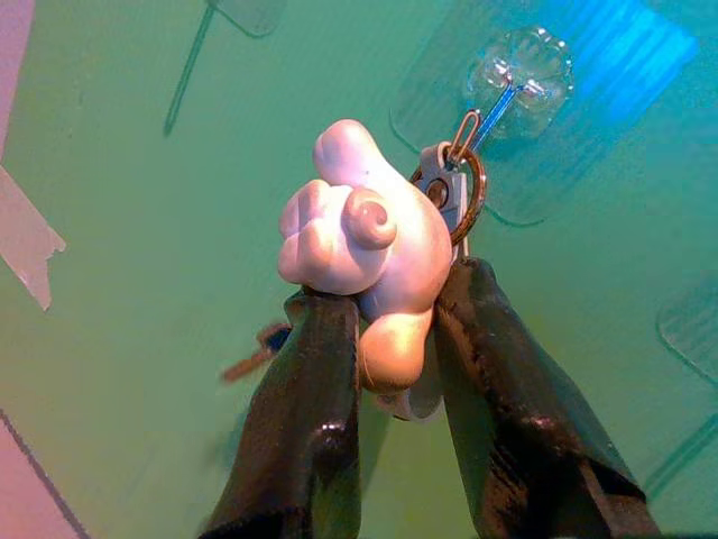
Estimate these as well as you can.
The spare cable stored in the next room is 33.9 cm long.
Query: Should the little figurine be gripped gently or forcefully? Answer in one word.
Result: Gently
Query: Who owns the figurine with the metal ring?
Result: I can't tell who owns it from a photo.
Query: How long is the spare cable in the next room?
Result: 33.9 cm
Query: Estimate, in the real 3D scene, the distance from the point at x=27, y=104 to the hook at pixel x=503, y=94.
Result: approx. 17.4 cm
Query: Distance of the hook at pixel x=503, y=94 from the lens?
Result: approx. 10.1 cm
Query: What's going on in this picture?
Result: Two dark gripper fingers are around a pale figurine keychain, near a clear hook on a green surface.
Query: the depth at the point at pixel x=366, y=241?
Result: approx. 8.1 cm
